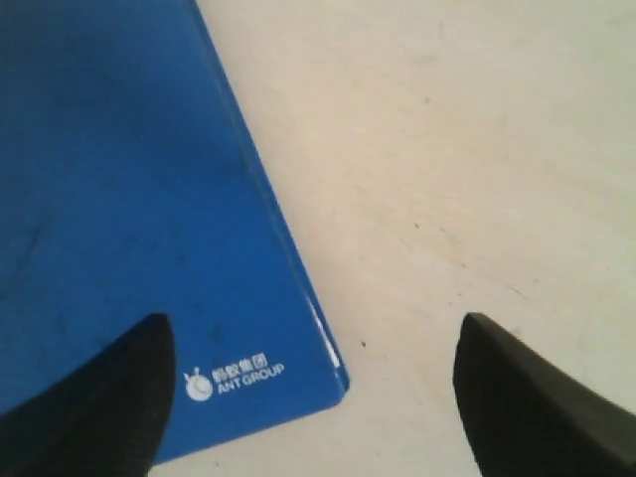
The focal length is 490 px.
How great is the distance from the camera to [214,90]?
16.8 centimetres

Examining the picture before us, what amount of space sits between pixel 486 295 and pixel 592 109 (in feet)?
0.22

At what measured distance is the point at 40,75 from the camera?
0.18 m

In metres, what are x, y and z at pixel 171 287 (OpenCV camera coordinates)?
(-0.052, 0.025, 0.177)

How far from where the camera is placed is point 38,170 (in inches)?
7.16

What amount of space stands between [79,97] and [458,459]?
18.5 cm

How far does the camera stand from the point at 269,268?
0.17 metres

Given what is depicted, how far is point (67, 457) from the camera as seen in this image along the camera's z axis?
0.07 meters

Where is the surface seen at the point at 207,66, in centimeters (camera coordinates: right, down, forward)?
(-3.7, -5.2, 16.8)

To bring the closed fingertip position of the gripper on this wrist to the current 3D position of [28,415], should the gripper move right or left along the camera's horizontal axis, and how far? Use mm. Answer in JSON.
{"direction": "left", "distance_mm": 43}

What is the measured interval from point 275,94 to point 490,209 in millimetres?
85

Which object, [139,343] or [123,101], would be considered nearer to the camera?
[139,343]

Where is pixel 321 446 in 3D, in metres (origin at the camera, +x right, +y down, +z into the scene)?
(0.002, 0.085, 0.184)

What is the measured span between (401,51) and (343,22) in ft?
0.08

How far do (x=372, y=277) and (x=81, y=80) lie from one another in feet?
0.41

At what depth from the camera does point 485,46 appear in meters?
0.16

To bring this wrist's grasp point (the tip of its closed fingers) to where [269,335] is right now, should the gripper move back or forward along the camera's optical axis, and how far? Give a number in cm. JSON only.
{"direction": "forward", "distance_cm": 5.2}

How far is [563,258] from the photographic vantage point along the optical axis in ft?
0.53

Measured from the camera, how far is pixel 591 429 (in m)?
0.07

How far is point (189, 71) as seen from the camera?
0.17 m

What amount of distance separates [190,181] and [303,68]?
0.188ft

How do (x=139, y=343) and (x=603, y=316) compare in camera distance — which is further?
(x=603, y=316)

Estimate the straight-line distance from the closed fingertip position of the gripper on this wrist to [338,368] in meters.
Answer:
0.05

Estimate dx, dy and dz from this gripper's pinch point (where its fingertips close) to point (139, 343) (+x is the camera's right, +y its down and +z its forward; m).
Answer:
(-0.035, -0.007, -0.020)

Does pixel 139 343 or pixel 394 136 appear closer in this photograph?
pixel 139 343
